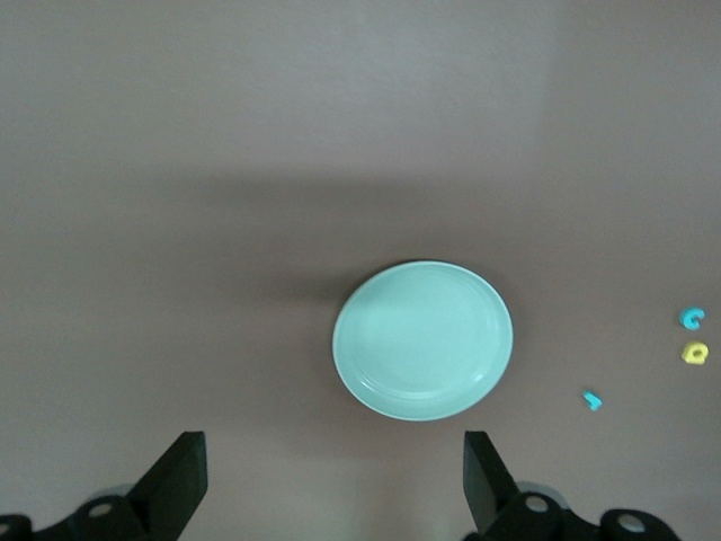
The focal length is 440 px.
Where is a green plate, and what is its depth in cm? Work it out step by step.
Position in the image: (424, 333)
Endpoints: (334, 340), (512, 340)
Apparent span = 512 - 334 = 178 px
Real span: about 19.7 cm
Depth = focal length * real span / apparent span = 440 * 19.7 / 178 = 48.7 cm
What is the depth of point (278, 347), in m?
0.505
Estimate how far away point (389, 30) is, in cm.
39.6
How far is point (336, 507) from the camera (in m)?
0.593
